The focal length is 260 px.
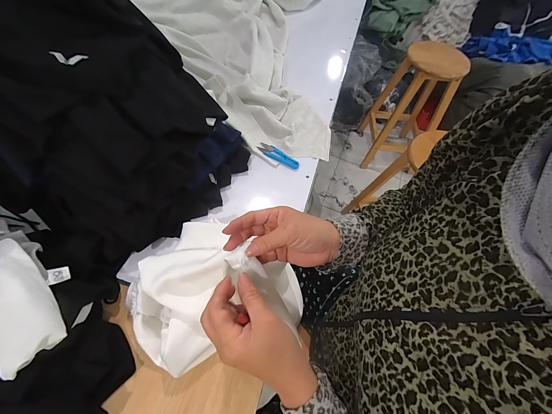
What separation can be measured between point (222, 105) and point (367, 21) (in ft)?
4.94

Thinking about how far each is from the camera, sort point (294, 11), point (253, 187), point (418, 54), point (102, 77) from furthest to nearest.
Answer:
point (418, 54) > point (294, 11) > point (253, 187) > point (102, 77)

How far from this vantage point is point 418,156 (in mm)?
853

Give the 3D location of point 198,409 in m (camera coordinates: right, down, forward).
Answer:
(-0.120, 0.311, 0.400)

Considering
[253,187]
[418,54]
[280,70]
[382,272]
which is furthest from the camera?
[418,54]

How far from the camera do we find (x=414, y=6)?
1679 millimetres

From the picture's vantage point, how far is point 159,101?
445mm

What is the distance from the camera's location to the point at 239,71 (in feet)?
2.59

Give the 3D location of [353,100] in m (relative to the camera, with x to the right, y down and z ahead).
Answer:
(0.502, -0.694, 1.686)

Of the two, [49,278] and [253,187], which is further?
[253,187]

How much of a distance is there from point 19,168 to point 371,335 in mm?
578

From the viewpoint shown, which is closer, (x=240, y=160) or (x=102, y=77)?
(x=102, y=77)

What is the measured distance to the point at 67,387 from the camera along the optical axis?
0.36m

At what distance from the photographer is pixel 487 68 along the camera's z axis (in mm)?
1388

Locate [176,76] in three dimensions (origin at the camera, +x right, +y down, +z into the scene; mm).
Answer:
(-196, -256, 511)

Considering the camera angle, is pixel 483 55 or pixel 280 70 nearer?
pixel 280 70

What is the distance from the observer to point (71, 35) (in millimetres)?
376

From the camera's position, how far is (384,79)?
5.588 ft

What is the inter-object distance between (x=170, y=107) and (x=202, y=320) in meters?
0.36

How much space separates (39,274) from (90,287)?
7.2 cm

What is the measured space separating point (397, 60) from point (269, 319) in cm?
207.8

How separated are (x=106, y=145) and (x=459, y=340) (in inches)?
19.97

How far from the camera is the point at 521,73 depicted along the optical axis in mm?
1306
